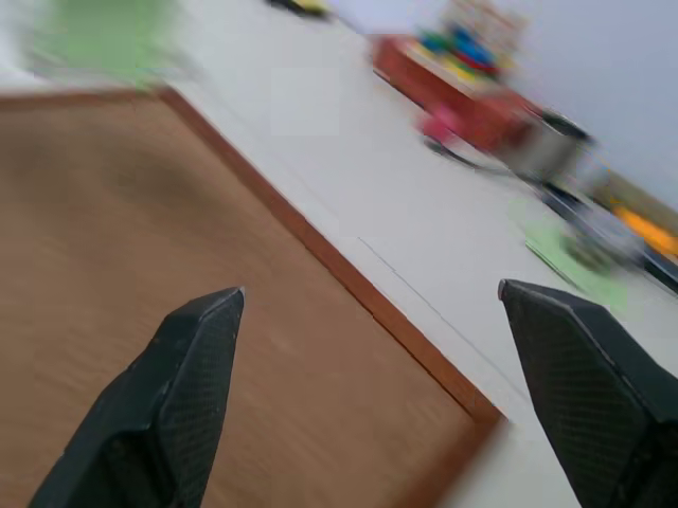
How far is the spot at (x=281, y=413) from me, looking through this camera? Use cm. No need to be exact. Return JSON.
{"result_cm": 20}

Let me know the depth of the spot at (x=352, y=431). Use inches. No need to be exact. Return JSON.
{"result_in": 8}

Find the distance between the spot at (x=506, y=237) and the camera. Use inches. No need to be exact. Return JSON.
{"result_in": 16}

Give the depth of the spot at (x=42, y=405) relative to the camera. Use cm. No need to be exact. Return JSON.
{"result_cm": 17}

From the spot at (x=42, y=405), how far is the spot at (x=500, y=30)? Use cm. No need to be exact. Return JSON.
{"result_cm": 65}

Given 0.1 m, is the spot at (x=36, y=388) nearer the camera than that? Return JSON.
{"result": false}

